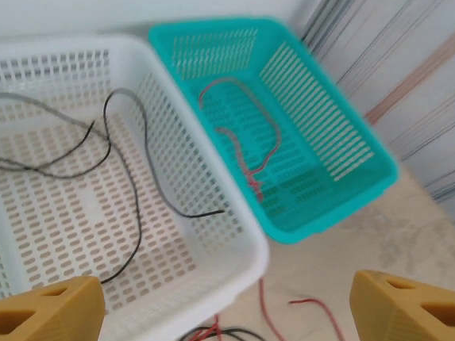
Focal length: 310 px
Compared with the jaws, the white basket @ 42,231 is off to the left.
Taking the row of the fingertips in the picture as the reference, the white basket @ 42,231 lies above it.
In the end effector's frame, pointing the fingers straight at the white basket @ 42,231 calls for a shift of 8 inches to the left and 6 inches down.
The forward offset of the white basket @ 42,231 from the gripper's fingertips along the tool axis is 8 inches.
